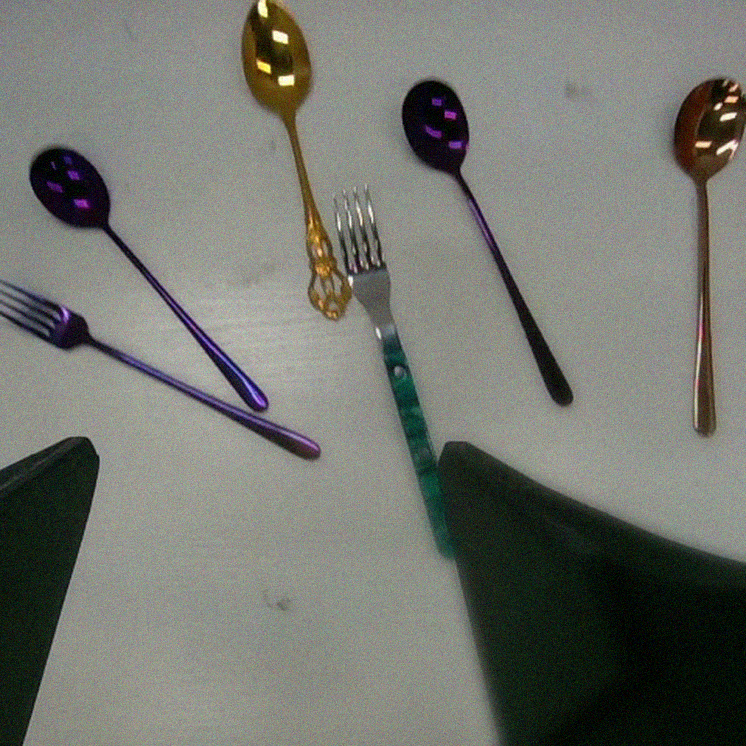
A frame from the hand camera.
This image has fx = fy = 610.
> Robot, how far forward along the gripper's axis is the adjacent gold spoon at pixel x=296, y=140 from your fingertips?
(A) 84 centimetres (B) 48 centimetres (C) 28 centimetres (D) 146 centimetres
C
